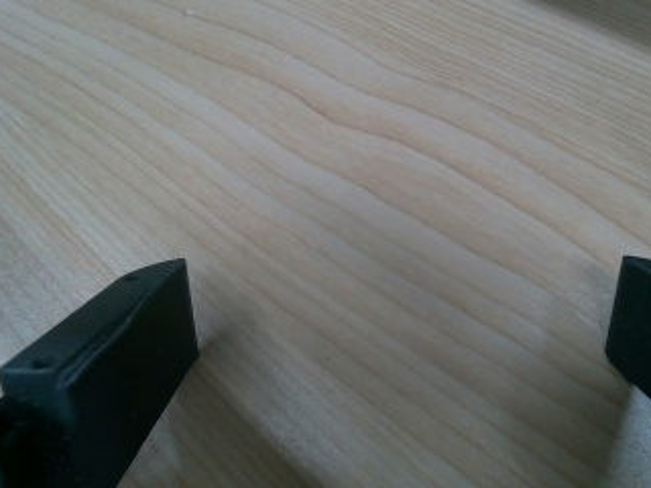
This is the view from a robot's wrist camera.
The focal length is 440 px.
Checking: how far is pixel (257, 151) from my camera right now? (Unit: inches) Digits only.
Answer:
4.8
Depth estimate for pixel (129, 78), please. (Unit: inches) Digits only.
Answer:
5.4
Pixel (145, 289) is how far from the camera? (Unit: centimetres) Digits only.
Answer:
7.2
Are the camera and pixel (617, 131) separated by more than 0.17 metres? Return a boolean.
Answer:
false
